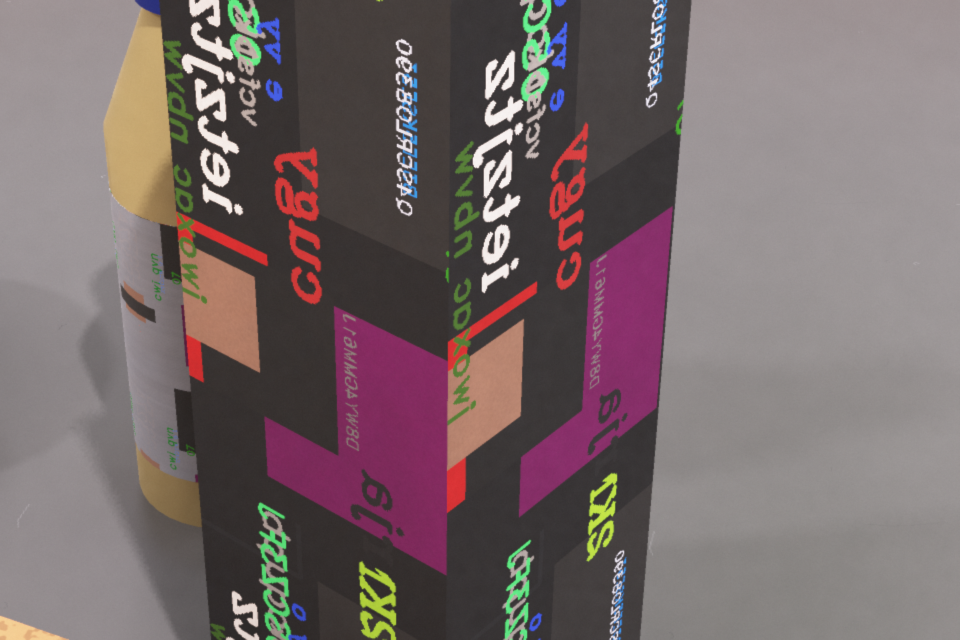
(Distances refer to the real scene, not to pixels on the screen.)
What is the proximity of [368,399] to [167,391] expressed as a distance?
5.55 inches

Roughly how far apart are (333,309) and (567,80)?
0.199ft

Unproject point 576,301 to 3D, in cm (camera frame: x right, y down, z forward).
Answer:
(1.8, -0.4, 38.5)

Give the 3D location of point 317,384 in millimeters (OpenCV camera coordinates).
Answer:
(-31, 12, 384)

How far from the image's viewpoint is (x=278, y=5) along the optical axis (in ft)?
1.127

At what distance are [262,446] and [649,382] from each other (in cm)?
8.2

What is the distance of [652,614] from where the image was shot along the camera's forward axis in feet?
1.645

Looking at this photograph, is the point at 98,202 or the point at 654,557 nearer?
the point at 654,557

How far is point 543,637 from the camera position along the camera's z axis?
427mm

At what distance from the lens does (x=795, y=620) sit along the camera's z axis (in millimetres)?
500

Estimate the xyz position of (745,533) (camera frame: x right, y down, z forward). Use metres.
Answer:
(0.069, 0.056, 0.528)

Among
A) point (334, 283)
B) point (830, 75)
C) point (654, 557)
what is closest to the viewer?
point (334, 283)

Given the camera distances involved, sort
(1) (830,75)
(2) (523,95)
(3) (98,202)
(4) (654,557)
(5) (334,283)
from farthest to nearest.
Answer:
(1) (830,75) → (3) (98,202) → (4) (654,557) → (5) (334,283) → (2) (523,95)

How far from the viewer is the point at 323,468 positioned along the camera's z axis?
395 millimetres

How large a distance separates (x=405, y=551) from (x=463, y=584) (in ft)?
0.043

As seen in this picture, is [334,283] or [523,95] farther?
[334,283]

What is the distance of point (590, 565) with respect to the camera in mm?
432

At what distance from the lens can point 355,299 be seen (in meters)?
0.365

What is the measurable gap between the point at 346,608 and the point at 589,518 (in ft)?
0.179

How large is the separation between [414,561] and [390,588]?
1.2 centimetres

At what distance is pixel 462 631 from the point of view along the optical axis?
0.398m

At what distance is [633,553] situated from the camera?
0.447 meters
